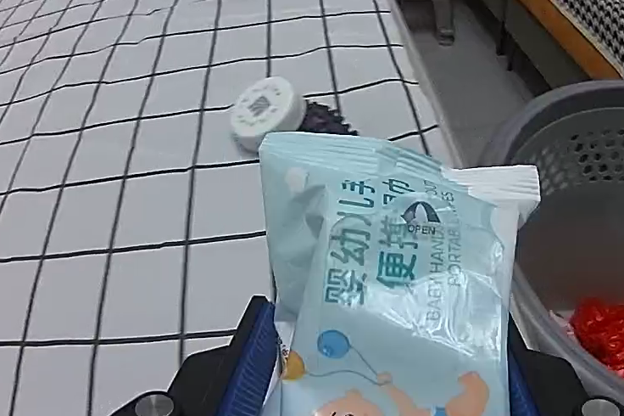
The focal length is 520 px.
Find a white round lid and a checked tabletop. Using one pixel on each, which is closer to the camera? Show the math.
White round lid: at (266, 111), depth ≈ 25.3 cm
Checked tabletop: at (38, 120), depth ≈ 28.4 cm
Comparison: 25.3 < 28.4
Closer to the camera: white round lid
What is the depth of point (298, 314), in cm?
10.5
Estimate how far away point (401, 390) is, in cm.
8.9
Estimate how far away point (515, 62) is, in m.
1.60
